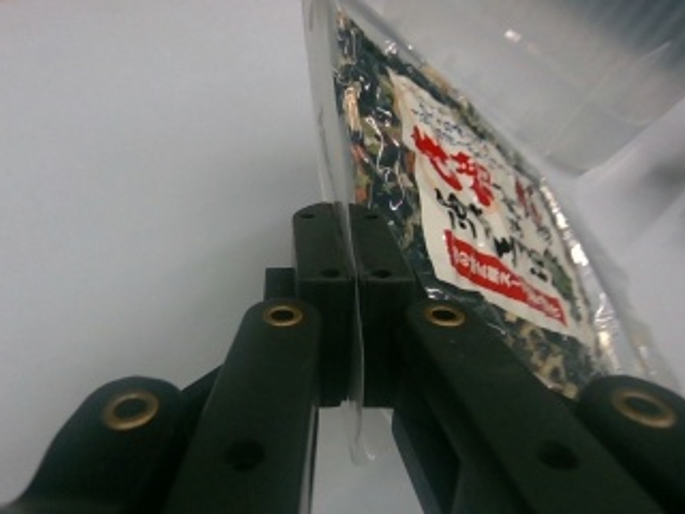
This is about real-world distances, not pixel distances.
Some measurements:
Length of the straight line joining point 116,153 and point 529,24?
About 15.2 in.
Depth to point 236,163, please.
About 10.1 in.
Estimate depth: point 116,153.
About 9.3 in.
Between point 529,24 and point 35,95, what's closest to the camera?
Point 35,95.
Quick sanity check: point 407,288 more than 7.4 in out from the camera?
No.
